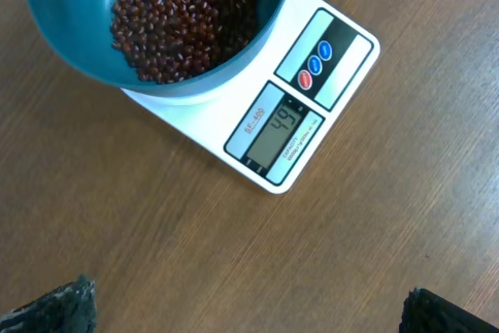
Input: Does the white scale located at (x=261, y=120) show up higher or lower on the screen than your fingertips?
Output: higher
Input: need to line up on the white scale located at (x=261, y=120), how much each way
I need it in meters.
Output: right: 0.006; up: 0.001
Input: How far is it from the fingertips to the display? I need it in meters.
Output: 0.189
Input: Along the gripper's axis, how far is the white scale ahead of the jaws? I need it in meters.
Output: 0.195
